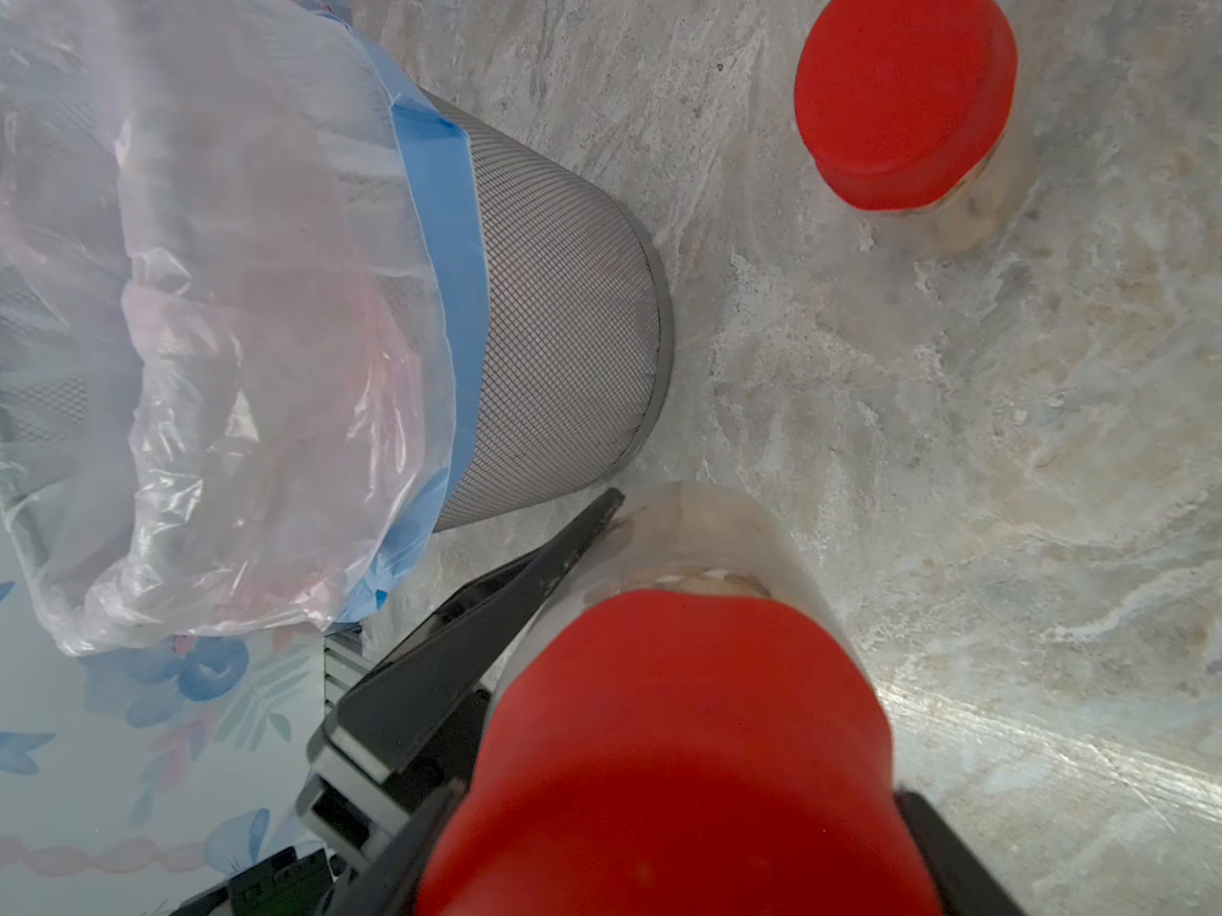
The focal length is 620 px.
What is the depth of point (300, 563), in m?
0.237
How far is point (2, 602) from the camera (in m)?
0.481
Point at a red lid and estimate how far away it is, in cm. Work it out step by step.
Pixel: (911, 49)
Endpoints: (829, 4), (979, 161)
Size in pixels = √((979 − 829)² + (161 − 4)²) = 217 px
Actual size ≈ 7.2 cm
Distance = focal length × actual size / size in pixels = 620 × 7.2 / 217 = 20.6 cm
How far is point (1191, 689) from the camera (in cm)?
27.5
